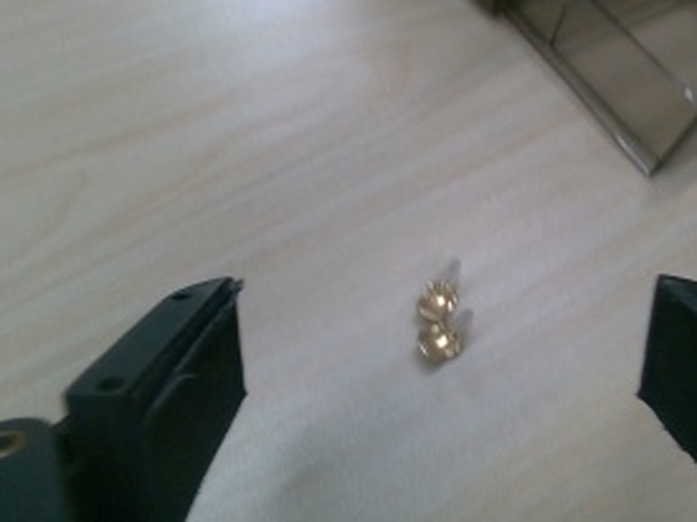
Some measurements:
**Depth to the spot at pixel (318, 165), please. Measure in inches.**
around 7.3 inches

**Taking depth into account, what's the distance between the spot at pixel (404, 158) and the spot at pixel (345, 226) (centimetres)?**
around 3.3 centimetres

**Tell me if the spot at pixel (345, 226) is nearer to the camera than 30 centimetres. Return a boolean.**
true

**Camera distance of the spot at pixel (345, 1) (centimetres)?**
around 22.4 centimetres

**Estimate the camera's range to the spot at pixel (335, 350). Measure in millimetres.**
around 155 millimetres

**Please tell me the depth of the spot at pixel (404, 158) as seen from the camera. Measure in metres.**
around 0.186 metres

